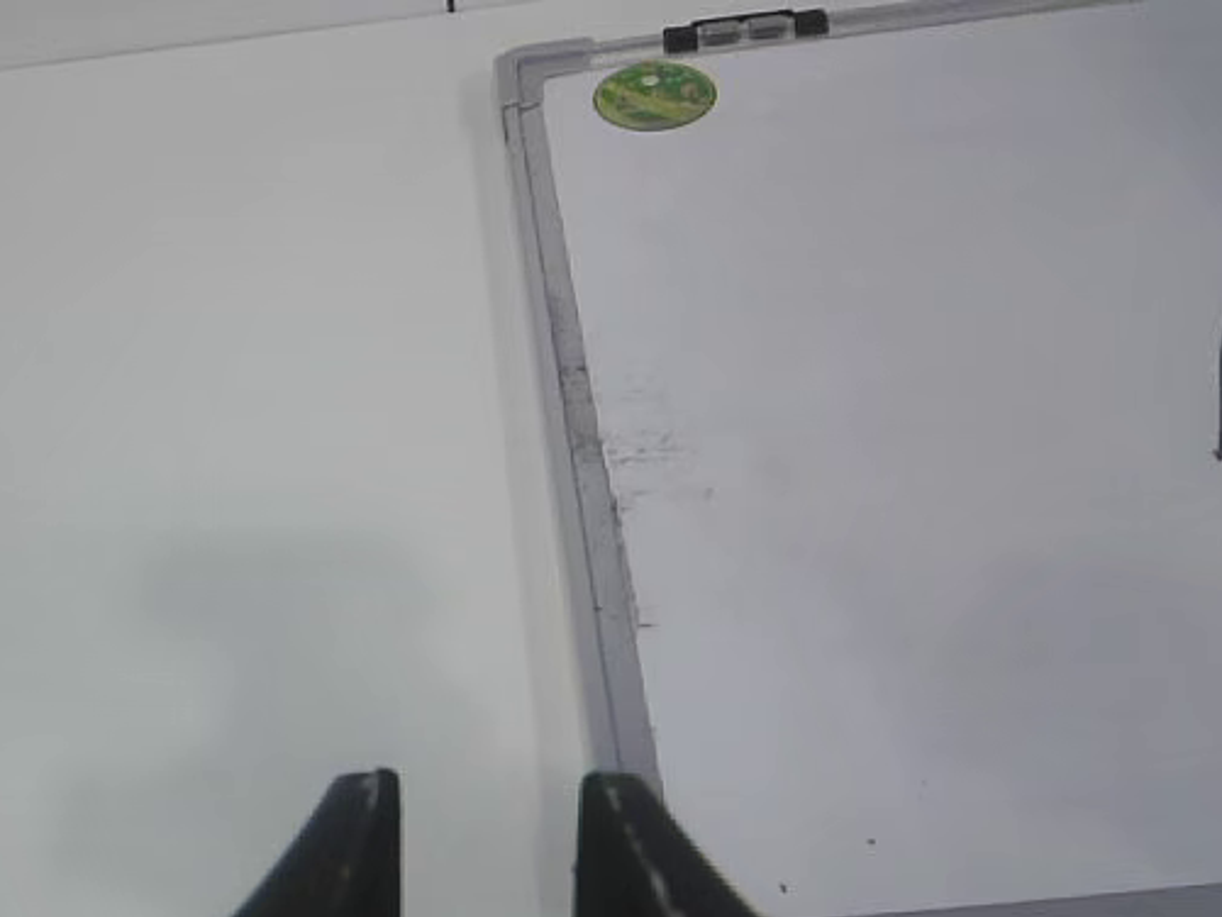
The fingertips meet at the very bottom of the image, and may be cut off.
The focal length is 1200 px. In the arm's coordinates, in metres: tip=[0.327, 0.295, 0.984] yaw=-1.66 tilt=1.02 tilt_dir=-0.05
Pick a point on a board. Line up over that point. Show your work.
Board: pixel (906, 488)
Spot straight below the gripper: below the image
Offset right in the image: about 0.128 m
Offset up in the image: about 0.210 m
Image right, in the arm's axes = (cos(yaw), sin(yaw)) = (cos(-1.66), sin(-1.66)) = (-0.089, -0.996)
Image up, in the arm's axes = (-sin(yaw), cos(yaw)) = (0.996, -0.089)
Move = offset right * image right + offset up * image up = 0.128 * (-0.089, -0.996) + 0.210 * (0.996, -0.089) = (0.198, -0.146) m
Target = tip + move = (0.327, 0.295) + (0.198, -0.146) = (0.525, 0.149) m
Length of the move = sqrt(0.198^2 + (-0.146)^2) = 0.246 m
Lined up already (within 0.02 m)? 0.246 >= 0.02, so no
